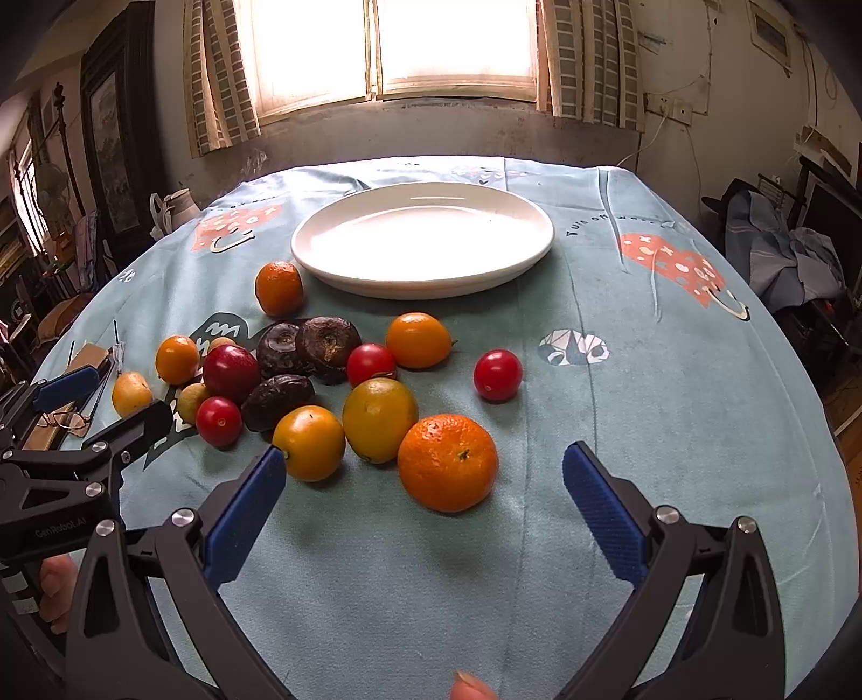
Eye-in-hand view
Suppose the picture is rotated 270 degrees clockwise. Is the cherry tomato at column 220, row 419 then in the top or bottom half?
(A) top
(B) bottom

(B) bottom

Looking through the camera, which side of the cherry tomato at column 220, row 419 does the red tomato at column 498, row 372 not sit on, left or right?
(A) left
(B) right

(A) left

